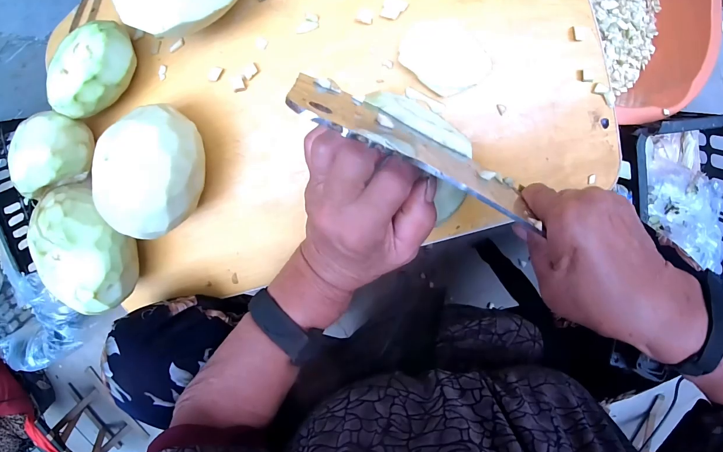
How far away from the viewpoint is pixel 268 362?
0.825ft

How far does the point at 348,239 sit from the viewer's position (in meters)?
0.21

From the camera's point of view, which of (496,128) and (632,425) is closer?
(496,128)

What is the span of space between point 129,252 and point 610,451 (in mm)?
436

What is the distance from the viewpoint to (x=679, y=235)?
49.5 cm

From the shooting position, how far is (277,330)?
25.0 centimetres

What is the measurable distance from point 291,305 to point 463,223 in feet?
0.57

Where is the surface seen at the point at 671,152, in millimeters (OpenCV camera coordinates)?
(575, -153, 481)

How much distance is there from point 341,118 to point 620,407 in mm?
1142

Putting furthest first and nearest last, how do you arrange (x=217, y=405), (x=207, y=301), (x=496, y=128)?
(x=207, y=301) > (x=496, y=128) > (x=217, y=405)

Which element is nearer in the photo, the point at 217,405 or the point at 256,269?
the point at 217,405

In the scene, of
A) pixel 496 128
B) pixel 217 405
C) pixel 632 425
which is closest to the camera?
pixel 217 405

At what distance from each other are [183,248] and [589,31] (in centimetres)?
46.3

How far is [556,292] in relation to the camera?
174 mm

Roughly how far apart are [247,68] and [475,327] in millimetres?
325

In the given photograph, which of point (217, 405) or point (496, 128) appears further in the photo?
point (496, 128)

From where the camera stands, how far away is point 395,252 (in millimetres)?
240

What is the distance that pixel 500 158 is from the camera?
30.5 centimetres

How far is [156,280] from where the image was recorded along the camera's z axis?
36.3 centimetres

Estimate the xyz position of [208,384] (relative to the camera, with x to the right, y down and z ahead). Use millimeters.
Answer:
(-121, 119, 242)

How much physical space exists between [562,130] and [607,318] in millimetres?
209

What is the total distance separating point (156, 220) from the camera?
0.25m

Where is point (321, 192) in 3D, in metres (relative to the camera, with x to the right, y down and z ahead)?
(-0.025, -0.021, 0.219)
